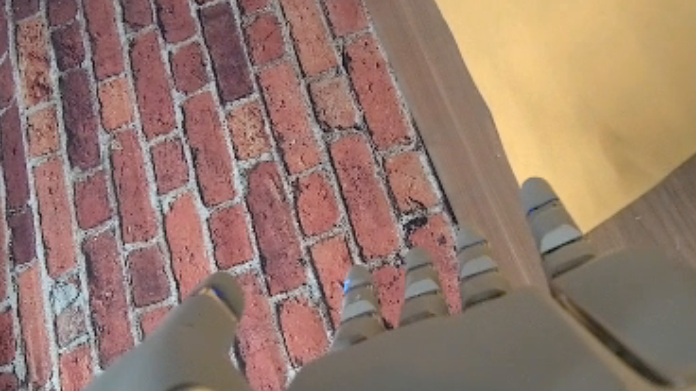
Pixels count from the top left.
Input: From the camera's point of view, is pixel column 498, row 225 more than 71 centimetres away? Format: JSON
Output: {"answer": false}
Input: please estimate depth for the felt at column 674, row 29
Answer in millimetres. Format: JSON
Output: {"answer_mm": 148}
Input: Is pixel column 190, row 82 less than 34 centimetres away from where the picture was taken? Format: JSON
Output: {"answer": false}
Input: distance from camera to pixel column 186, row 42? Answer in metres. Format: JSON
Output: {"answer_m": 0.742}
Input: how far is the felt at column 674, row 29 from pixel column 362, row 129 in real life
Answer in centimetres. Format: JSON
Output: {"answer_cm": 50.5}
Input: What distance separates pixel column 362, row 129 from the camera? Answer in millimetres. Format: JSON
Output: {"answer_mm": 643}
